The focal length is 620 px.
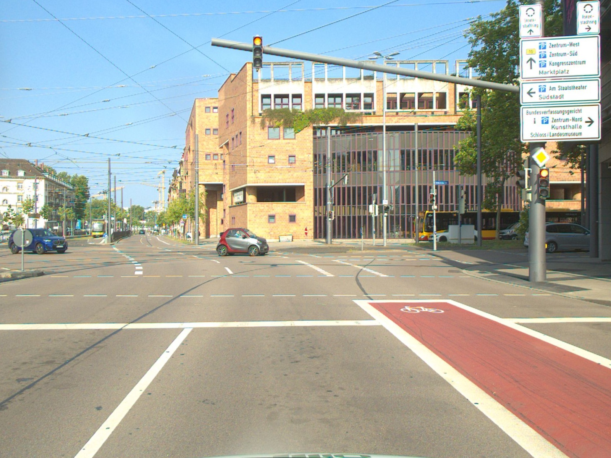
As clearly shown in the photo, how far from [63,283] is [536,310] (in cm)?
1198

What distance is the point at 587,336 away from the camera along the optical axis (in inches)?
350

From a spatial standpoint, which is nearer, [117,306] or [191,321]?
[191,321]

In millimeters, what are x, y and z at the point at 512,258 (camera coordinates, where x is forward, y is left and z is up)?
(30008, -9960, -1383)

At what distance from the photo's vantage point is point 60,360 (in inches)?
273

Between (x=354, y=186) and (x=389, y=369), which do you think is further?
(x=354, y=186)

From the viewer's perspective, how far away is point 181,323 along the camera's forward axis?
383 inches

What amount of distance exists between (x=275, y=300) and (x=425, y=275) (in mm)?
9217

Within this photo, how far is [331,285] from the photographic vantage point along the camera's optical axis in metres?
16.5

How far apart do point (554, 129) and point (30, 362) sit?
1594 cm

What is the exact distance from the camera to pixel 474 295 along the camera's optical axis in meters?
14.5

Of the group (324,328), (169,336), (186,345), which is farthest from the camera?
(324,328)

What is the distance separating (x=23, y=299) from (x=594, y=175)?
26810mm

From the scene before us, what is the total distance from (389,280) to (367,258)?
36.5 feet

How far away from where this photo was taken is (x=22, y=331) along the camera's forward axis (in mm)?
8718

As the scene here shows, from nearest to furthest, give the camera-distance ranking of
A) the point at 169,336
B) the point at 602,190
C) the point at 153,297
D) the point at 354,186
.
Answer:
the point at 169,336
the point at 153,297
the point at 602,190
the point at 354,186

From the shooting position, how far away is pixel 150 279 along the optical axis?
17842mm

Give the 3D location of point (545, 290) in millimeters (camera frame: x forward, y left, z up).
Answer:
(15961, -6127, -1494)

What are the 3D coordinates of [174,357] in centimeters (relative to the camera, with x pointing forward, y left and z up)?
(720, 153, -143)

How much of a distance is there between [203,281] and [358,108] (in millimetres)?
58812

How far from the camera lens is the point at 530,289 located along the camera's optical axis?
53.0ft

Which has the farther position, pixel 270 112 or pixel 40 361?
pixel 270 112

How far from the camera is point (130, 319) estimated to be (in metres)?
10.1
